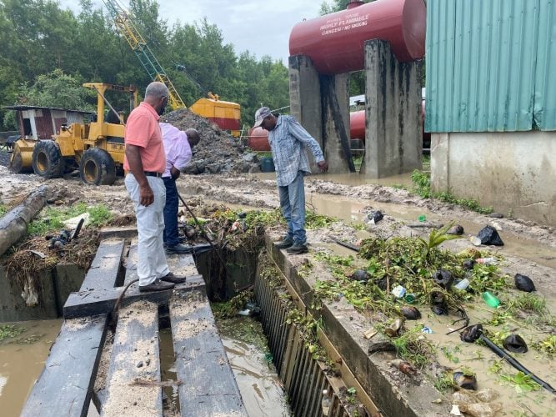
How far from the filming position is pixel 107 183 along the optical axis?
41.9 feet

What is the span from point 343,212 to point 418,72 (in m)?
6.64

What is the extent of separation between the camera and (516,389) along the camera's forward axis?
2396mm

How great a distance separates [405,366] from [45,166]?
15.1m

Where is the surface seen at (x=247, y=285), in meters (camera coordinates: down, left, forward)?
(1.11, 0.44, 6.19)

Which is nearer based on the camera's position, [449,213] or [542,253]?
[542,253]

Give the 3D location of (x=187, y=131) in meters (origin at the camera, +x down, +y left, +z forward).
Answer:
(-1.04, 1.21, 5.79)

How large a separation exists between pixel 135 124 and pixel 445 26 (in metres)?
6.36

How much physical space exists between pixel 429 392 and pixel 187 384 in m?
1.44

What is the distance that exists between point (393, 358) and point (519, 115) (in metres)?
5.10

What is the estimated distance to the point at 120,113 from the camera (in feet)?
44.9

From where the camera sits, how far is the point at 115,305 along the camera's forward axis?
3.67 metres

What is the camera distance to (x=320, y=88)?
47.3 feet

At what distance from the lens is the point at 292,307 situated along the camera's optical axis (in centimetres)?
453

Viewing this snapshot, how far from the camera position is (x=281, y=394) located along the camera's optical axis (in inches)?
160

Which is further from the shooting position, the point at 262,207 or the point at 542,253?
the point at 262,207

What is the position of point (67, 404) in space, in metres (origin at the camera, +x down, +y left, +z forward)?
(1.15, 1.23, 2.52)

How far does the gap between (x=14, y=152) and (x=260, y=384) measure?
1577 cm

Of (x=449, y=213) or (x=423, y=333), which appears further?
(x=449, y=213)

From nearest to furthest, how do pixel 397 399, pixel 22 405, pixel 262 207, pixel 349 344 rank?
pixel 397 399
pixel 349 344
pixel 22 405
pixel 262 207

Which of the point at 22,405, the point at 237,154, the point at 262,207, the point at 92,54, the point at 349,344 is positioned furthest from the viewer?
the point at 92,54

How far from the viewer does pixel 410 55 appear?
11672mm

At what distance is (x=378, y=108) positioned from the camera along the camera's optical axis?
464 inches
